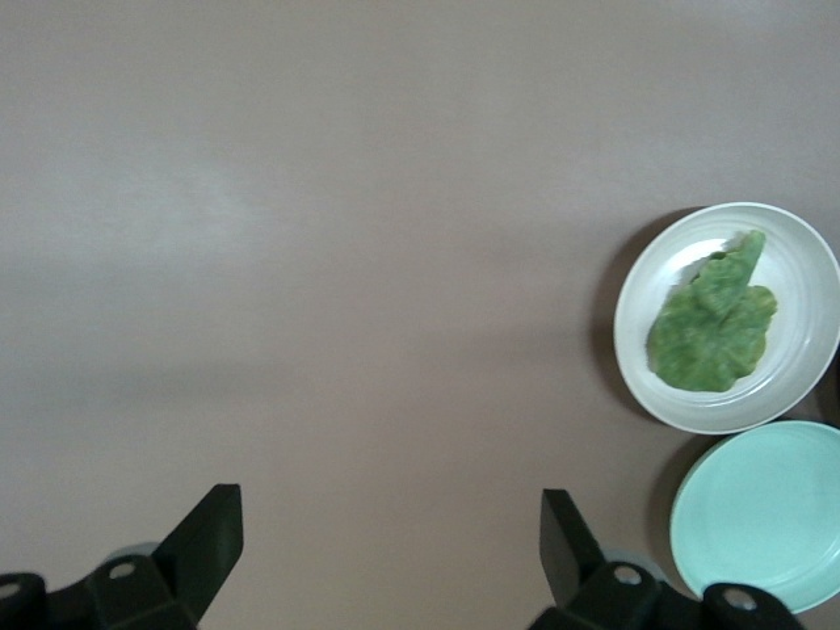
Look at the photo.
Without any mirroring error, which side of the gripper does the leaf show up on in the camera image, left or right?
A. left
B. right
B.
Looking at this photo directly, which side of the picture is the leaf on, left or right?
A. right
B. left
A.
Of the two upright gridlines in a rule-of-thirds overlay, which one, left or right, is closer to the plate at <797, 268>?
A. left
B. right
B.
